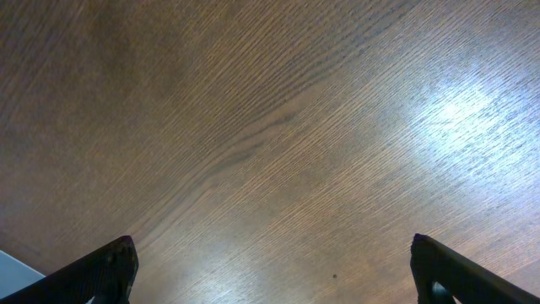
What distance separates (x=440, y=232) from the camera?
0.270 m

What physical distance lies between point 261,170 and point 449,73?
0.170 meters

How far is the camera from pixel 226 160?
247 millimetres

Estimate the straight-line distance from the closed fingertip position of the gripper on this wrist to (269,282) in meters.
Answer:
0.239

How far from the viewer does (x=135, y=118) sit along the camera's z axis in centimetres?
23.5

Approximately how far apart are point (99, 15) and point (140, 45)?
3.5 cm

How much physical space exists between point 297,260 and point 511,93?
0.241 metres

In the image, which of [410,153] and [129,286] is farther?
[410,153]

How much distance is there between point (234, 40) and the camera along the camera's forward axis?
0.207 metres

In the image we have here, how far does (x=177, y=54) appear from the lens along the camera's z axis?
8.37 inches

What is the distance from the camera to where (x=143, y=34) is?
0.208 m

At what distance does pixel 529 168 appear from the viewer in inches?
9.42

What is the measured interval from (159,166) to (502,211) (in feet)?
1.072

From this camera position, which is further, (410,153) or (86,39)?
(410,153)

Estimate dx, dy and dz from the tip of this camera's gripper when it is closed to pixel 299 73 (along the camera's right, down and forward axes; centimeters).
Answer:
(2.6, -9.6, 12.0)

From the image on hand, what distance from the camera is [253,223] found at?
274 mm

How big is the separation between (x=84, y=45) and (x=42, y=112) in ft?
0.252

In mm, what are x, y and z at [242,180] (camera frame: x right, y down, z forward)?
(-23, 27, 254)

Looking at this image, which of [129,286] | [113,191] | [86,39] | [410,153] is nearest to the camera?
[129,286]

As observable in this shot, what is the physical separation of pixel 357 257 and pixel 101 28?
0.313 meters

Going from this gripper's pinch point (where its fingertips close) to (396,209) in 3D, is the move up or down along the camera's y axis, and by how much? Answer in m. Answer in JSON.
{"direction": "down", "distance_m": 0.022}

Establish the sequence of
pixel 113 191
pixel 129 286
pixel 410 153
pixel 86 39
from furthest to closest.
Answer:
1. pixel 113 191
2. pixel 410 153
3. pixel 86 39
4. pixel 129 286

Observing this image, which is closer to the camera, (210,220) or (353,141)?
(353,141)

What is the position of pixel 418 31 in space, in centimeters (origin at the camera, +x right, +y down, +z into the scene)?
(11.1, -8.8, 19.9)

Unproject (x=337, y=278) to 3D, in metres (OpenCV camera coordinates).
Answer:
(0.076, 0.140, 0.299)

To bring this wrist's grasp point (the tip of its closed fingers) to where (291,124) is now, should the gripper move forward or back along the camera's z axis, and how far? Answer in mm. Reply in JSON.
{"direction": "forward", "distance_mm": 137}

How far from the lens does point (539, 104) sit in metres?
0.217
